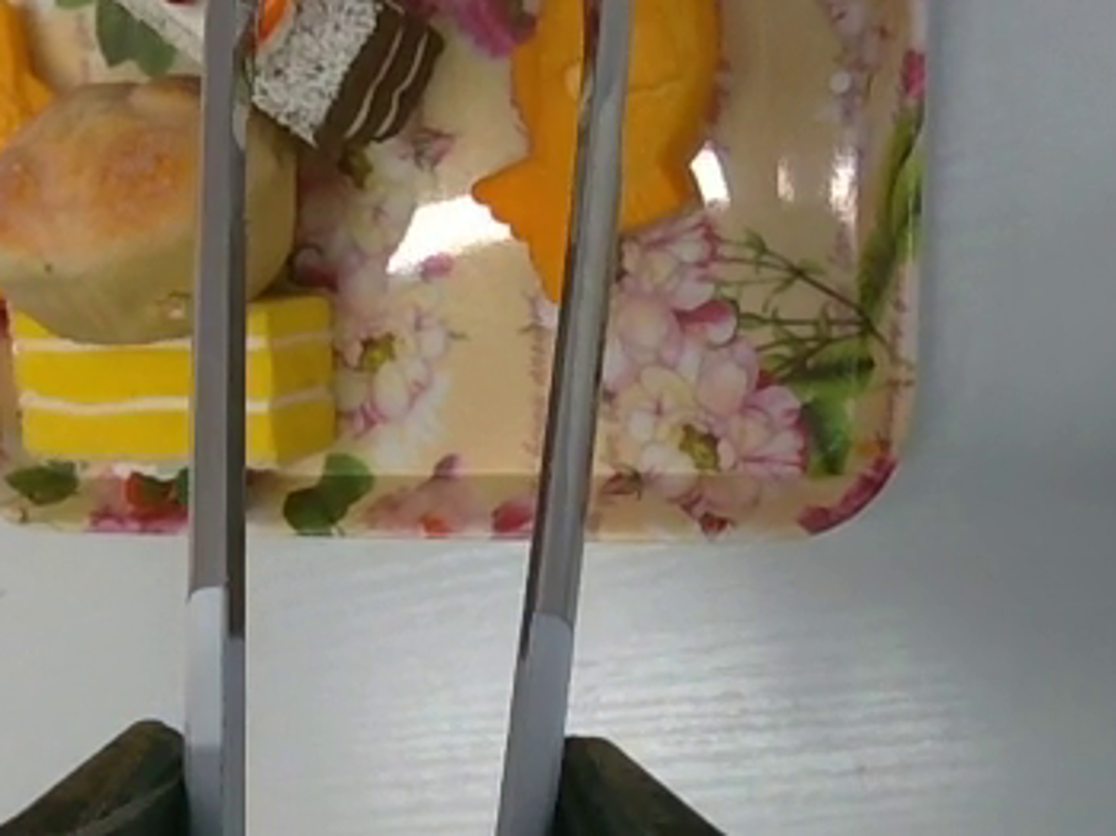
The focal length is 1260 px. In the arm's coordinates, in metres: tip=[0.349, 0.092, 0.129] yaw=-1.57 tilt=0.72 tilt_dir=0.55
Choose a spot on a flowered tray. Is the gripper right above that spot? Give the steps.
Flowered tray: at (763, 320)
Where the gripper would land: (620, 548)
Offset right in the image ≈ 0.025 m
Offset up in the image ≈ 0.046 m
Image right, in the arm's axes = (cos(yaw), sin(yaw)) = (cos(-1.57), sin(-1.57)) = (0.001, -1.000)
Image up, in the arm's axes = (-sin(yaw), cos(yaw)) = (1.000, 0.001)
Move = offset right × image right + offset up × image up = 0.025 × (0.001, -1.000) + 0.046 × (1.000, 0.001) = (0.046, -0.025) m
Target = tip + move = (0.349, 0.092) + (0.046, -0.025) = (0.395, 0.067) m
Distance to move = √(0.046² + (-0.025)²) = 0.052 m
Lined up (within 0.02 m)? 0.052 ≥ 0.02, so no
